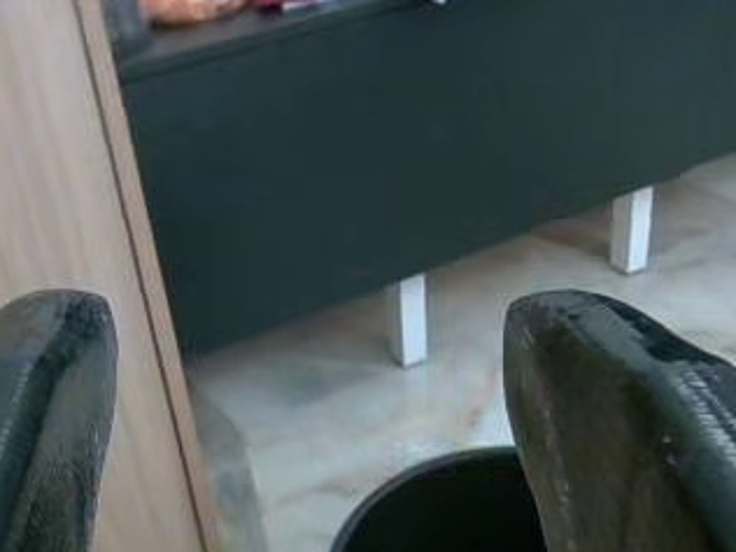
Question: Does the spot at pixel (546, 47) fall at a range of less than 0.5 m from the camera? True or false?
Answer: False.

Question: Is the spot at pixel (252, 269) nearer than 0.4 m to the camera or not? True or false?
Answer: False.

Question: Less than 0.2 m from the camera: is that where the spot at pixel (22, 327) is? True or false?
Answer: True.

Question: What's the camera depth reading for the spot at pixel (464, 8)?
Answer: 0.978 m.

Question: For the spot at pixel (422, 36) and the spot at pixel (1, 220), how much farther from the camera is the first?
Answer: 0.305 m behind.

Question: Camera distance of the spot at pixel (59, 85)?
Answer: The depth is 0.641 m.

